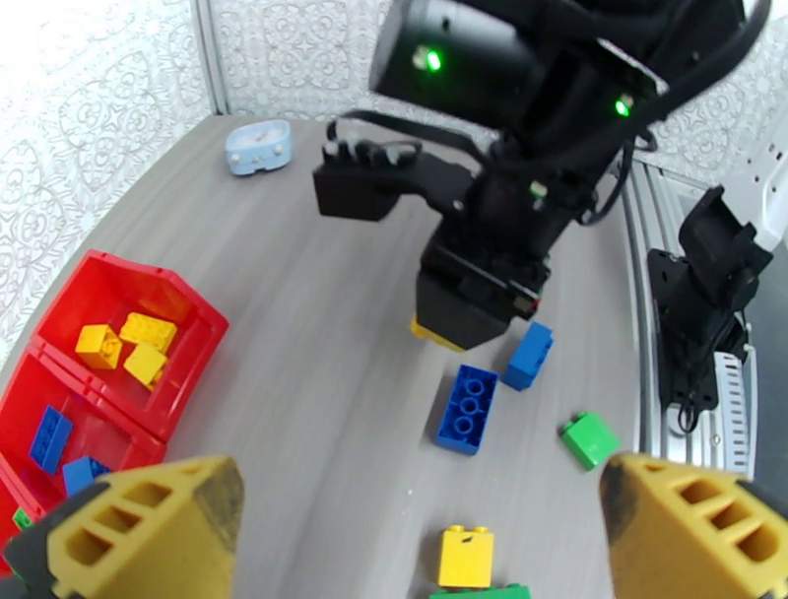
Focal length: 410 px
Scanning the image left to right, which of the blue brick at (461,432) or the yellow brick at (141,329) would the arm reach last? Answer: the blue brick
Once the picture is rotated 180 degrees, which would have the smaller top-origin y pixel value, the yellow lego at (466,552) or the blue brick at (461,432)? Answer: the yellow lego
If the gripper must move toward the small green brick at (586,435), should it shift right or left in this view? Answer: right
Which way would you flick the yellow lego at (466,552), left or right from the camera's view, to widen its gap to the small green brick at (586,435)? Answer: left
Which side of the frame should the arm head for if it wants to touch the yellow brick at (141,329): right or left? Answer: left
If this photo were flipped upside down, would the yellow brick at (141,329) appear below the blue brick at (461,432)? Answer: yes
